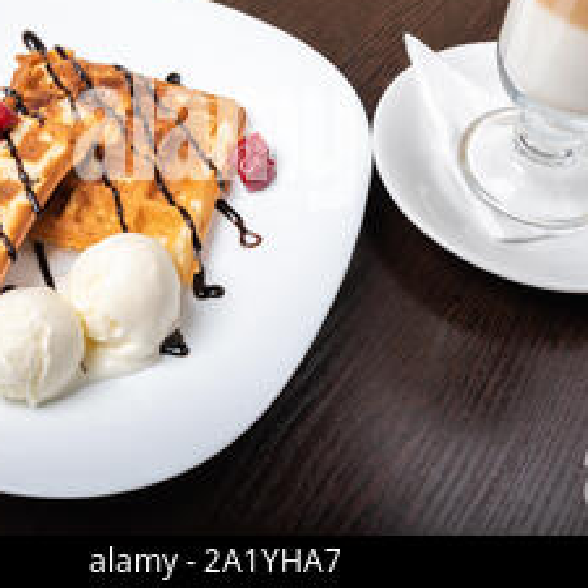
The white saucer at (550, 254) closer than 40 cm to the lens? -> no
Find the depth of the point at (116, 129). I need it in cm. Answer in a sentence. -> The camera sees the point at (116, 129) at a depth of 60.2 cm.
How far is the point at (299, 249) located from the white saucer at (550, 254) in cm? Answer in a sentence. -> The distance of the point at (299, 249) from the white saucer at (550, 254) is about 9.6 cm.
